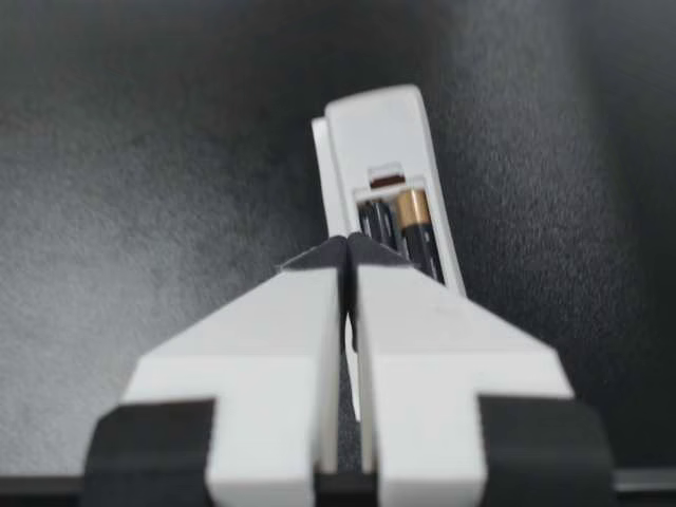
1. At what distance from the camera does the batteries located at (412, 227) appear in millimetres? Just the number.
287
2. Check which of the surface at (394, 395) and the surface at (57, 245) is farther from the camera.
surface at (57, 245)
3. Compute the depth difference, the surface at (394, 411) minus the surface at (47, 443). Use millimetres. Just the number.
-243
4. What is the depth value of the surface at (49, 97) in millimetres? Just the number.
368
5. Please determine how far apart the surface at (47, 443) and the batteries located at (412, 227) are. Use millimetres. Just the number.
191
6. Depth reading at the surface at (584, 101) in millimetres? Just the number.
321
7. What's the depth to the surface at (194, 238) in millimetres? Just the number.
327
